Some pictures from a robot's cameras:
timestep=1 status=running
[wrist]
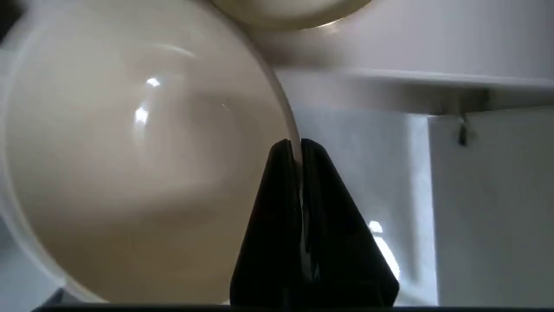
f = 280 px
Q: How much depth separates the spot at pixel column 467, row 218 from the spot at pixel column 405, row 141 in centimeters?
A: 18.6 centimeters
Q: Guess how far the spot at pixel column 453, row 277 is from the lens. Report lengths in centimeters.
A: 41.7 centimeters
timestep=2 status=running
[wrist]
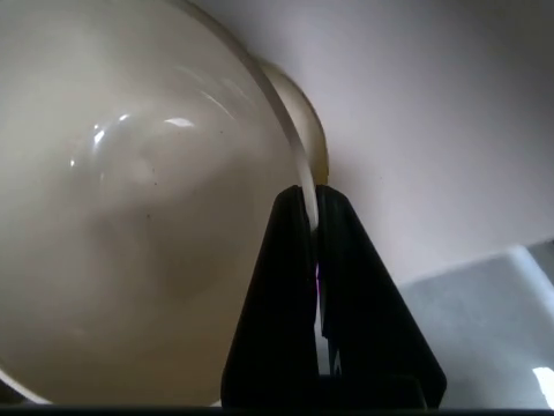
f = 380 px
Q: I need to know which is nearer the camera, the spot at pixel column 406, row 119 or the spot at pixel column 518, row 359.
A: The spot at pixel column 406, row 119
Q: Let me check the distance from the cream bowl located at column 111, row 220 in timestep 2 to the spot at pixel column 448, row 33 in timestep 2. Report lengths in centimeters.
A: 16.5 centimeters
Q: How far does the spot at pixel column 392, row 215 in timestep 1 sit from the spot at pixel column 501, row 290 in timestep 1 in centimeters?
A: 28.1 centimeters
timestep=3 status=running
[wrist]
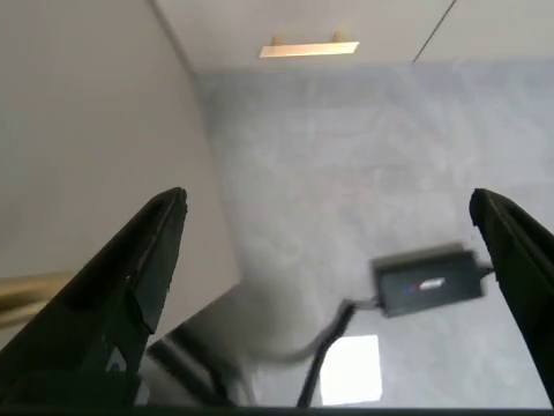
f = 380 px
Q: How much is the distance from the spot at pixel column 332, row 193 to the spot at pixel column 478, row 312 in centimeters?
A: 37.6 centimeters
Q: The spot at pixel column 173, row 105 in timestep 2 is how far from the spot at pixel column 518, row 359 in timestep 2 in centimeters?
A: 55.6 centimeters
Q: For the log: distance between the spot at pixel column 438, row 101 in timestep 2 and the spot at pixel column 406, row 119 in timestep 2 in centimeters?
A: 1.5 centimeters
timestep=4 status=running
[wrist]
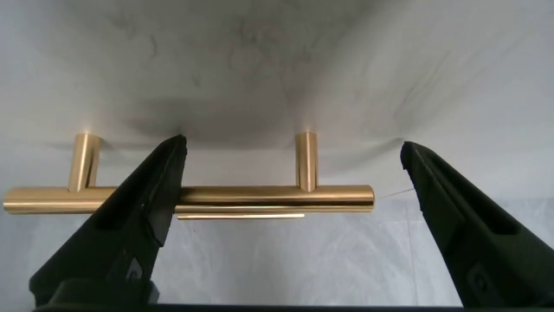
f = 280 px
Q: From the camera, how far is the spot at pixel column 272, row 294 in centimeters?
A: 48.4 centimeters
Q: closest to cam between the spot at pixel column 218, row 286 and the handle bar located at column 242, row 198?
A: The handle bar located at column 242, row 198
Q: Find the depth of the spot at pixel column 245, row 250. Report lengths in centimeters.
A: 50.0 centimeters
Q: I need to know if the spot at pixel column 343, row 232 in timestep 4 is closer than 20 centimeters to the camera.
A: No
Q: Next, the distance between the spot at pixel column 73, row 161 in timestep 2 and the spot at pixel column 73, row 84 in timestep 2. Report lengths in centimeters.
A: 3.2 centimeters
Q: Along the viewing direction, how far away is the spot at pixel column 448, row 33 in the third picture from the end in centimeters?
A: 15.6 centimeters
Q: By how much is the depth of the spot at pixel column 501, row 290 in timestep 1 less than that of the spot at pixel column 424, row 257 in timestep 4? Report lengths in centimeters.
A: 18.8 centimeters
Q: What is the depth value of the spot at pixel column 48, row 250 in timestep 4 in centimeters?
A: 46.2 centimeters
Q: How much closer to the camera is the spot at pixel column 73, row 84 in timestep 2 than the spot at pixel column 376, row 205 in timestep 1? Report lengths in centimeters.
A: 43.4 centimeters
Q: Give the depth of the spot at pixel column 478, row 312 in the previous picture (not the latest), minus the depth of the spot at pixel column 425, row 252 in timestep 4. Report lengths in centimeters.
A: 22.8 centimeters
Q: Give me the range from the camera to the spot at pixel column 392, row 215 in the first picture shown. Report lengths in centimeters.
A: 58.2 centimeters
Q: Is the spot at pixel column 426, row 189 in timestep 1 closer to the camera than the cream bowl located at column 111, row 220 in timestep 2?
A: No
